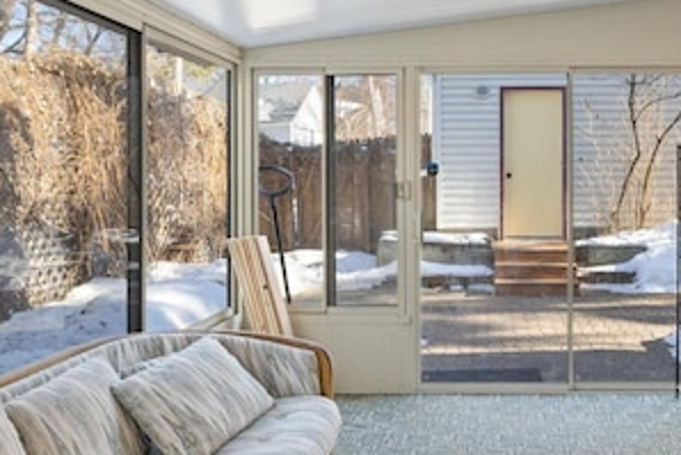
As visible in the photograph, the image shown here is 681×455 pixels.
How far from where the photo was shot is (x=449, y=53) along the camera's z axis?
4.99m

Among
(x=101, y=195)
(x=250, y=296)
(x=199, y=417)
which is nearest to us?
(x=199, y=417)

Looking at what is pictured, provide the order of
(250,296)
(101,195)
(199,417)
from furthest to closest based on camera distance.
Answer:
(250,296) → (101,195) → (199,417)

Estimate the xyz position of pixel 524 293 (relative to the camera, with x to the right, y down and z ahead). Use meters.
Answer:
(1.24, 0.45, 5.22)

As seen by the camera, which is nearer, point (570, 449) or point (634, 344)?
point (570, 449)

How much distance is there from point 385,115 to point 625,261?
184 cm

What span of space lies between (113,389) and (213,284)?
205 centimetres

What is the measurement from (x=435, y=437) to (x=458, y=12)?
2464 mm

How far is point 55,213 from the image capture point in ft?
11.2

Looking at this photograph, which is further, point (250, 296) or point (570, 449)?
point (250, 296)

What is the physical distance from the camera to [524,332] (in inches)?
206

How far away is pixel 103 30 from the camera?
3847mm

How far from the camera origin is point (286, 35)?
16.3ft

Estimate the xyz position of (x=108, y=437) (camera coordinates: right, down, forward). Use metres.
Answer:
(-0.74, 0.69, 2.84)

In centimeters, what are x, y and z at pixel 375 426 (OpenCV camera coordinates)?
(22, 110, 451)

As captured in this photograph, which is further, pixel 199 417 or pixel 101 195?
pixel 101 195

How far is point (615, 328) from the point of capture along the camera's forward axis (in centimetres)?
503

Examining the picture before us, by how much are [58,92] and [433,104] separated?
2.40 metres

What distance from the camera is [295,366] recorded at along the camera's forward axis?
12.1ft

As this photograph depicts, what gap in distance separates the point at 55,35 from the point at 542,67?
2814 millimetres

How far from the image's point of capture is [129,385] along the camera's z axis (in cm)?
307

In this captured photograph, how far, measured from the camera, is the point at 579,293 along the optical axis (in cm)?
502

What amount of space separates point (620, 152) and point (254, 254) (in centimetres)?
239
